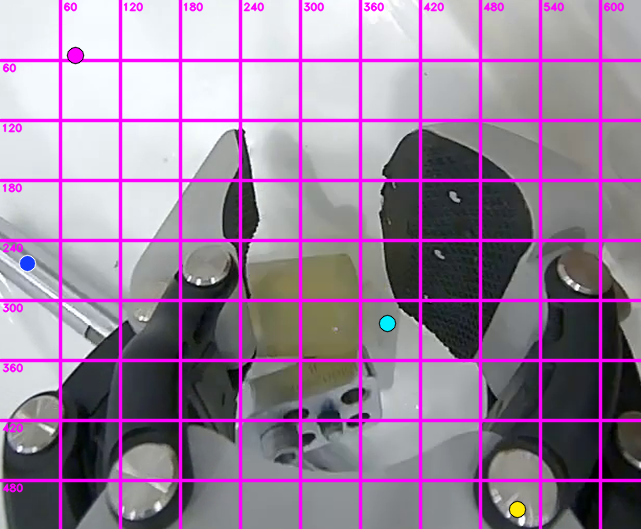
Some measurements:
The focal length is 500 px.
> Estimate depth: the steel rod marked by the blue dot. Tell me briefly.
Around 17.8 cm.
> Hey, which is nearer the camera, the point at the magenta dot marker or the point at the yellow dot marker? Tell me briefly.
The point at the yellow dot marker is closer to the camera.
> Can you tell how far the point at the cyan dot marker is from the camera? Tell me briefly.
That's 14.3 cm.
